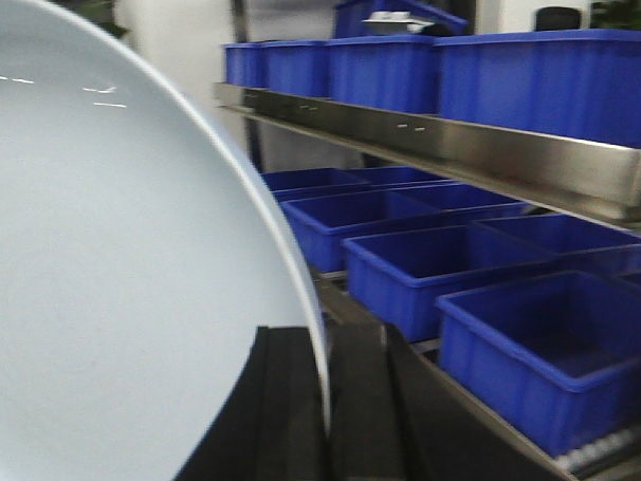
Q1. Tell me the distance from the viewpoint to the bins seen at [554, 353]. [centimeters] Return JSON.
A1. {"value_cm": 136.0}

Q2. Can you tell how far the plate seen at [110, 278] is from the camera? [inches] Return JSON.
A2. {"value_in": 6.0}

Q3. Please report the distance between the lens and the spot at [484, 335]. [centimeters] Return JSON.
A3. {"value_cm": 111.1}

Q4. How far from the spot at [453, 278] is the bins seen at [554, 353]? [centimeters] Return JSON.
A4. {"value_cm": 32.1}

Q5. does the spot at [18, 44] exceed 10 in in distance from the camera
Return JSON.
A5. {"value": false}

